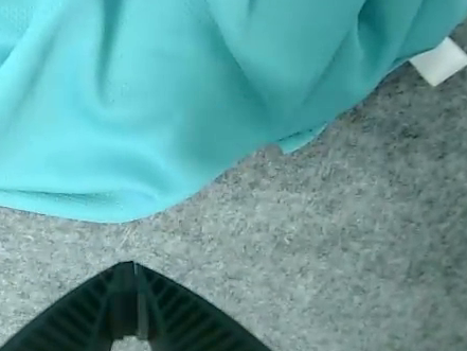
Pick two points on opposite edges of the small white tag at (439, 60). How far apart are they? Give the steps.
Actual size ≈ 1.1 cm
Edges: (432, 49), (450, 76)
Size in pixels = √((450 − 432)² + (76 − 49)²) = 32 px
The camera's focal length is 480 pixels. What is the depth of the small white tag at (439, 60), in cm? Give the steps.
Depth = focal length × actual size ÷ size in pixels = 480 × 1.1 ÷ 32 = 16.5 cm
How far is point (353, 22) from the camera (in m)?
0.14
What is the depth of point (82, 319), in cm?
10.4
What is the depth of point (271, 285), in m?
0.20
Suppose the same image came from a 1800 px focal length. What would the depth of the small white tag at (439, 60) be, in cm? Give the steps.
Depth = focal length × actual size ÷ size in pixels = 1800 × 1.1 ÷ 32 = 61.9 cm
